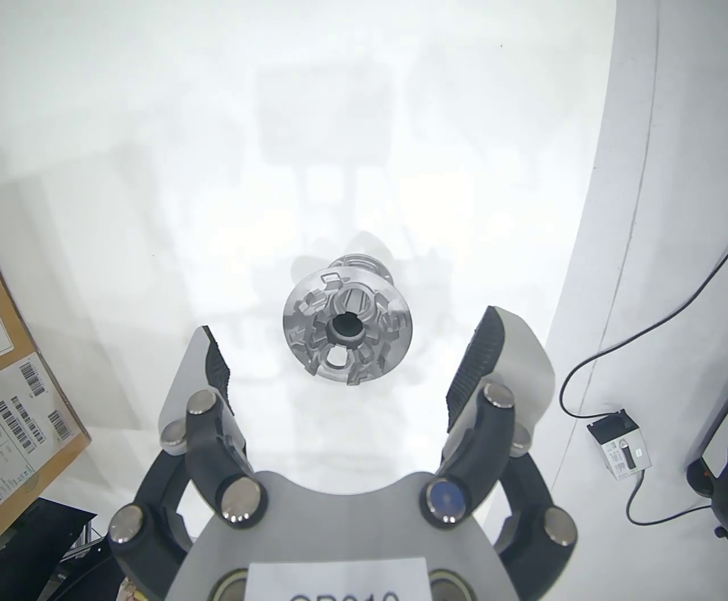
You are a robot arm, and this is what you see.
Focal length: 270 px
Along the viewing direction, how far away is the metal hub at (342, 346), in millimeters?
122
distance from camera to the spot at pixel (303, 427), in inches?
8.9
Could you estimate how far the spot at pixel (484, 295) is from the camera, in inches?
6.4
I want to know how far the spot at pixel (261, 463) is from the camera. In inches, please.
10.1
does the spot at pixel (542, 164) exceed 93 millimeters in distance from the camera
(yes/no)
yes
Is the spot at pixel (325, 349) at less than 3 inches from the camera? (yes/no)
no
